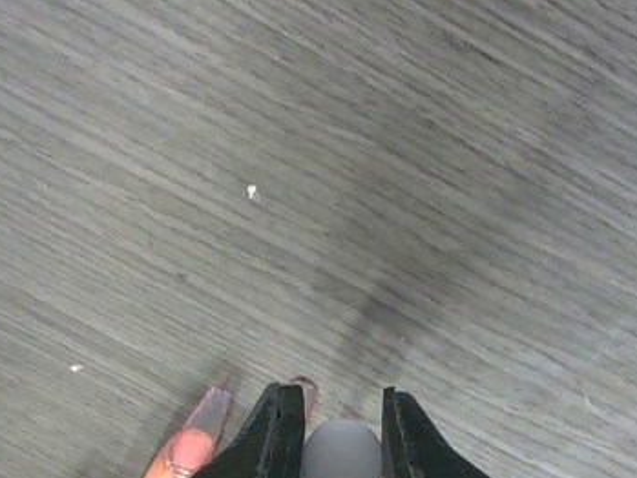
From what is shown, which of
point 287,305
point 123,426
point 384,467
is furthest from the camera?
point 123,426

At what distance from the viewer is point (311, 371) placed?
7.01 inches

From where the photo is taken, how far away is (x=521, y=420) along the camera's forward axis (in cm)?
17.0

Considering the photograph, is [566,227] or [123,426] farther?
[123,426]

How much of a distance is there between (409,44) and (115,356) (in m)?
0.108

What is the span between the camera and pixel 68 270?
7.21 inches

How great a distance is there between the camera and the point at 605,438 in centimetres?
16.7

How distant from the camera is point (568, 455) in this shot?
170mm

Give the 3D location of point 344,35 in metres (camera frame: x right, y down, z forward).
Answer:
(0.005, -0.041, 0.151)

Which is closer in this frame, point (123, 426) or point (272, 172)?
point (272, 172)

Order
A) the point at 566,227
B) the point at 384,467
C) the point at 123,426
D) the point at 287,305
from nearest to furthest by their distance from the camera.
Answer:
the point at 384,467, the point at 566,227, the point at 287,305, the point at 123,426

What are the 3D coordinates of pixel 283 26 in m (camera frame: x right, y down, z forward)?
(-0.007, -0.043, 0.153)

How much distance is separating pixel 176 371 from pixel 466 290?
3.08 inches

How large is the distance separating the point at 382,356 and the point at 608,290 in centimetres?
5.5

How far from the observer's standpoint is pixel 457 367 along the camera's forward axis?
0.555 ft

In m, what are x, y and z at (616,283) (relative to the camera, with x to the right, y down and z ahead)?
(0.066, 0.010, 0.154)

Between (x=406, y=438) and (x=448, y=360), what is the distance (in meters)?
0.065

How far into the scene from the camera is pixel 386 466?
0.118m

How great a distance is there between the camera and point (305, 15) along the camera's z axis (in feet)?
0.495

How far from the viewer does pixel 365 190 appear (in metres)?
0.160

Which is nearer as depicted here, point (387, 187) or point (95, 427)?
point (387, 187)

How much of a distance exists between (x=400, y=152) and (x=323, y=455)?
0.065m

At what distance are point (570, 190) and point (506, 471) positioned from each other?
0.074 meters
